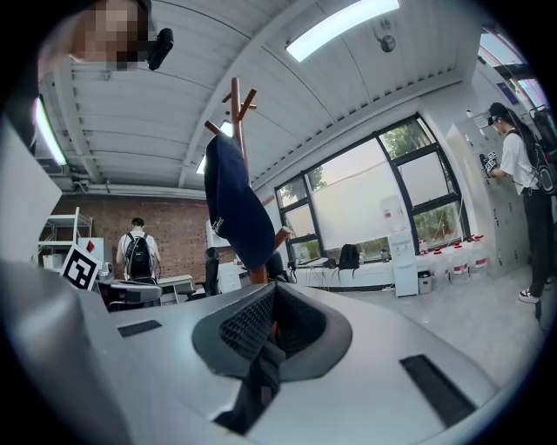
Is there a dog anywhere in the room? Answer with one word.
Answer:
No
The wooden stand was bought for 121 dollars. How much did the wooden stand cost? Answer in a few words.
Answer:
121 dollars
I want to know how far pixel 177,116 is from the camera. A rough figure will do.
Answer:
About 1.2 metres from the camera.
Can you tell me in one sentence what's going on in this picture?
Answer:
A fisheye view shows a dark blue cap hanging on a wooden stand in front of a gripper, with people wearing backpacks in a bright room with large windows.
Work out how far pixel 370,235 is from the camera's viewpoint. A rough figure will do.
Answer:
1.9 metres.
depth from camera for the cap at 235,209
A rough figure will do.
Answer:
Maybe 0.2 metres.
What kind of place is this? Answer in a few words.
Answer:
An indoor workshop or office-like room
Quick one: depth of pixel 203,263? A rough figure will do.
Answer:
It's roughly 2.6 metres from the lens.
